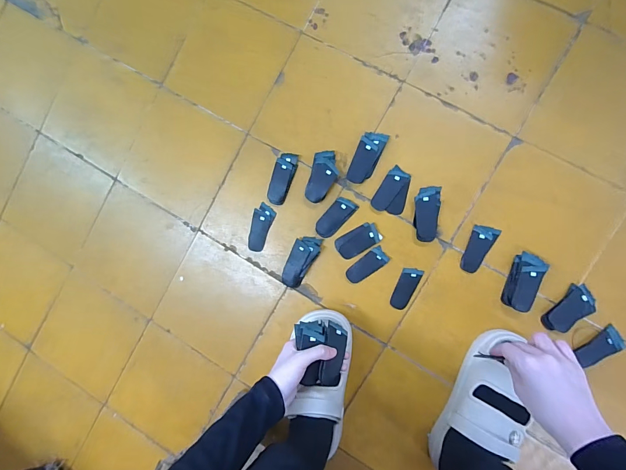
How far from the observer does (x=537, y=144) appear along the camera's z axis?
1.725 feet

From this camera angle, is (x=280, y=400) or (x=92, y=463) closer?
(x=280, y=400)

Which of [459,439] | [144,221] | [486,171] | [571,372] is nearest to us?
[571,372]

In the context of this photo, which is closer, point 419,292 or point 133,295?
point 419,292

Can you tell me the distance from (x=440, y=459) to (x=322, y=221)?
16.23 inches

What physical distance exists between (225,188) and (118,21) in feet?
1.24

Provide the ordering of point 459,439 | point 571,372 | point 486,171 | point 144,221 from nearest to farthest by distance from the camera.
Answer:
point 571,372
point 459,439
point 486,171
point 144,221

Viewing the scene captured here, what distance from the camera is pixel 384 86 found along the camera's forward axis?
0.56 m

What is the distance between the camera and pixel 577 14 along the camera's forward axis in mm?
509

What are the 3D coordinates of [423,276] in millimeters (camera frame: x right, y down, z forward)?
(185, 70, 554)

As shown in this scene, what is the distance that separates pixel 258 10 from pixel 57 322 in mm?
713

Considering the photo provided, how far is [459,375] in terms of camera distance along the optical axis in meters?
0.54

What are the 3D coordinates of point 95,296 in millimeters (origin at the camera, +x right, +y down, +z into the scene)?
(-425, 120, 648)

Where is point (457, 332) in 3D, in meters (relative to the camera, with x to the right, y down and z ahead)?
(0.241, 0.162, 0.552)

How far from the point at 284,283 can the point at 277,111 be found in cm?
30.5

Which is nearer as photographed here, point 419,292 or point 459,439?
point 459,439

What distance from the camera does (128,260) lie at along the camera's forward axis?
2.093 ft

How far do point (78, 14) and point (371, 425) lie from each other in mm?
933

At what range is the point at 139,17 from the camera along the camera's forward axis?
0.62 meters

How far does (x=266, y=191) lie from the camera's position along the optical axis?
1.945ft

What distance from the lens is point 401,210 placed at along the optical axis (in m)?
0.56

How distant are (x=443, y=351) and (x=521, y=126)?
0.39 m

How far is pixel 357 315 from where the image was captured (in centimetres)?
57.2
